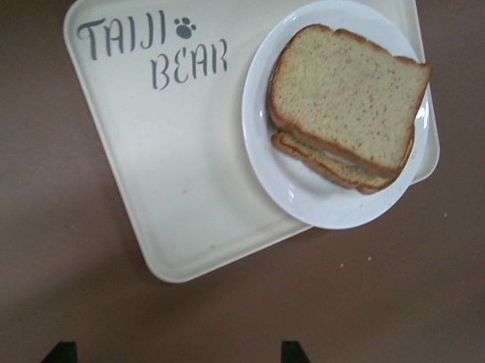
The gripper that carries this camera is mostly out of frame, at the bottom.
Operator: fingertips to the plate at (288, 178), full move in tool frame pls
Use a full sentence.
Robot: Move the gripper 98 mm to the right, 85 mm up and 194 mm forward.
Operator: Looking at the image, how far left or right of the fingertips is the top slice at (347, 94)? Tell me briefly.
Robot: 142 mm to the right, roughly.
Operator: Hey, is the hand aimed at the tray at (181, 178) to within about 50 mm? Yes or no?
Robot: no
